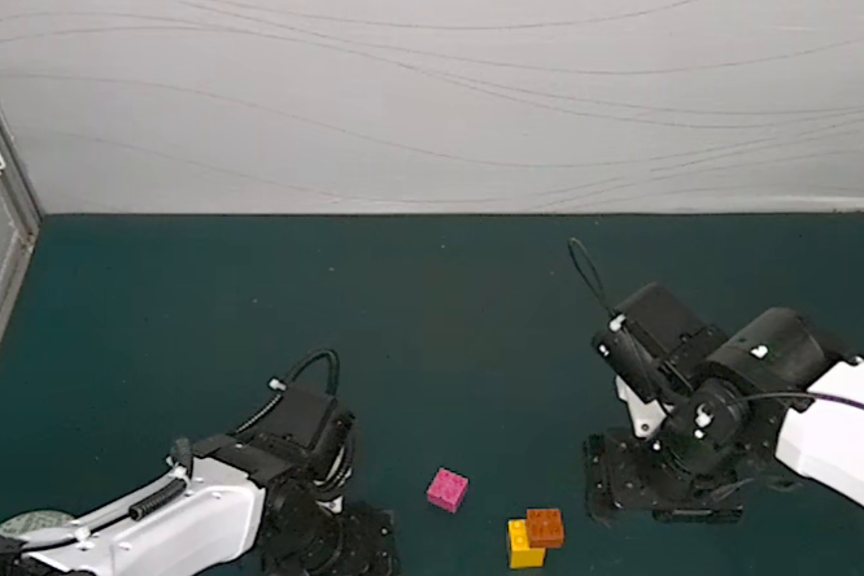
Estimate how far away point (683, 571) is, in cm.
93.2
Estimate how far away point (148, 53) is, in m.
1.068
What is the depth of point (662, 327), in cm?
63.1
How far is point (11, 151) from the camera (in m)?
1.161
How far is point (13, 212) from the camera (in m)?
1.224
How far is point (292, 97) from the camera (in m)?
1.134
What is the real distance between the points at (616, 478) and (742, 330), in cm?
17.1
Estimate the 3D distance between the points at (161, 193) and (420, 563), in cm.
60.2
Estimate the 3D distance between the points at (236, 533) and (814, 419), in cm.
36.8
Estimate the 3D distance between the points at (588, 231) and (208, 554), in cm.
73.7
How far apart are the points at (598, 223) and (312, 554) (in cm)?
62.6
